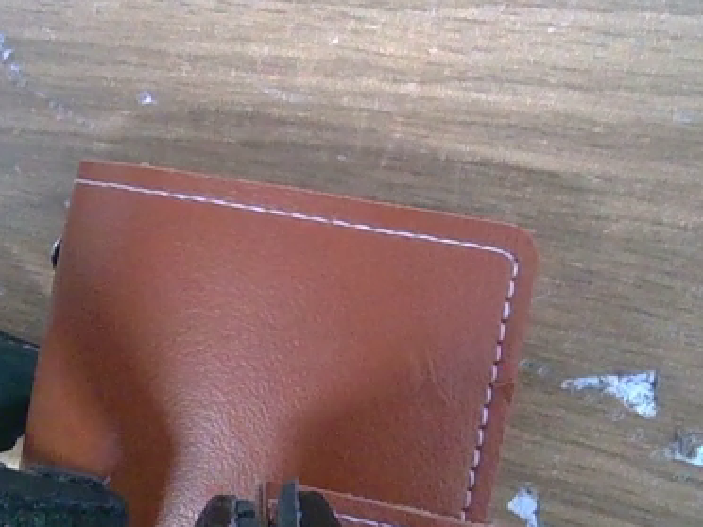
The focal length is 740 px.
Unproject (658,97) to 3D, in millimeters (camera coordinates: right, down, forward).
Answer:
(46, -25, 117)

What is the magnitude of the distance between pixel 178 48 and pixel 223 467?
0.076 metres

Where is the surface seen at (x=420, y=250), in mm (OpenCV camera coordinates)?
(9, -2, 103)

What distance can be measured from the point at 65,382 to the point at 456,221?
2.52 inches

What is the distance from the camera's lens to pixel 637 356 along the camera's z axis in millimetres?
115

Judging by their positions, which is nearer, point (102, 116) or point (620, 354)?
point (620, 354)

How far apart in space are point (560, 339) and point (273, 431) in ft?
0.152

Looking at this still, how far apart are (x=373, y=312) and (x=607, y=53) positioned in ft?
0.182

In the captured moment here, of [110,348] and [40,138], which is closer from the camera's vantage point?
[110,348]

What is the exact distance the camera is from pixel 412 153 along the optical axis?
124 millimetres

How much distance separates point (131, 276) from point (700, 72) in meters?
0.090

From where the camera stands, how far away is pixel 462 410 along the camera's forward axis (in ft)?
0.332

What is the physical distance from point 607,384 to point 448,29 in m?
0.061

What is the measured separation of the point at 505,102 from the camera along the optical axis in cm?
12.1

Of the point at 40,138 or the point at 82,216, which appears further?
the point at 40,138

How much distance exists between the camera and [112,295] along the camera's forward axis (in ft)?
0.360

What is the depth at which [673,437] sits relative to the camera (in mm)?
113

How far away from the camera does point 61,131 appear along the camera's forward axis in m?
0.137

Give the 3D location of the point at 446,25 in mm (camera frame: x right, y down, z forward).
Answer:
(15, -39, 124)

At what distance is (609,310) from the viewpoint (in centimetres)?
11.6

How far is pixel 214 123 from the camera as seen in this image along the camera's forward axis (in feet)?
0.429
